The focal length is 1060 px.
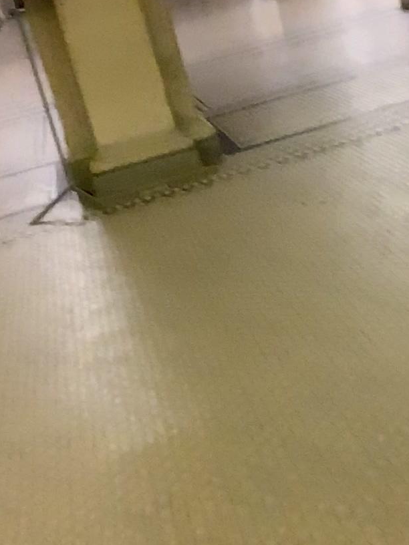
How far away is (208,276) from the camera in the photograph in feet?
15.5

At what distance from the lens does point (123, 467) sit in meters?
3.26

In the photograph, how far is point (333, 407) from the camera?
3.25m

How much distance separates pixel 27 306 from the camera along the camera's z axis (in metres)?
5.01

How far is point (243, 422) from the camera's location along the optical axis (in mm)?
3322

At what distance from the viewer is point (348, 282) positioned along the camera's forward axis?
422 cm
